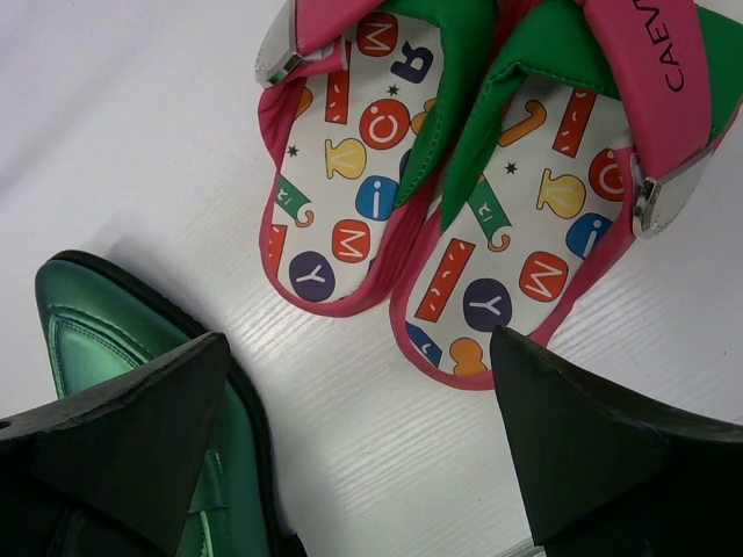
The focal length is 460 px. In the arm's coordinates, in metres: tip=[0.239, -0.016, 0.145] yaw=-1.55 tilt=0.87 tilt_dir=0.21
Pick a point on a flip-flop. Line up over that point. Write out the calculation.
Flip-flop: pixel (550, 194)
Going straight down, the gripper lands at: (401, 316)
Gap right in the picture ≈ 0.072 m
Gap up in the picture ≈ 0.058 m
Picture right, in the arm's axes = (cos(yaw), sin(yaw)) = (cos(-1.55), sin(-1.55)) = (0.021, -1.000)
Picture up, in the arm's axes = (-sin(yaw), cos(yaw)) = (1.000, 0.021)
Move = gap right · picture right + gap up · picture up = 0.072 · (0.021, -1.000) + 0.058 · (1.000, 0.021) = (0.060, -0.071) m
Target = tip + move = (0.239, -0.016) + (0.060, -0.071) = (0.299, -0.087) m
Distance to move = √(0.060² + (-0.071)²) = 0.093 m
Lined up before the move (within 0.02 m)? 0.093 ≥ 0.02, so no
